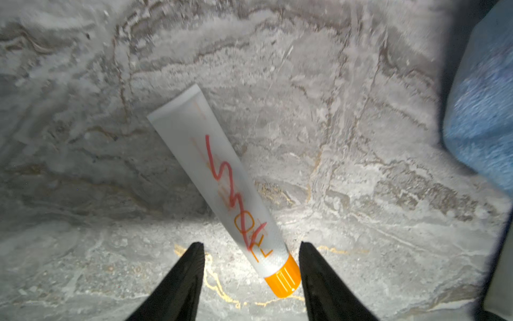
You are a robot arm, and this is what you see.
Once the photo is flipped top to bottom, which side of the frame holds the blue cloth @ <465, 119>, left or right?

Right.

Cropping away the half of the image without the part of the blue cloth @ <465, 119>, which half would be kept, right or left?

Right.

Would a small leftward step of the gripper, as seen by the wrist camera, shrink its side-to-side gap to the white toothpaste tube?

Yes.

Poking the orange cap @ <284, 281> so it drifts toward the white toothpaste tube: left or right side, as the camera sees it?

Right.

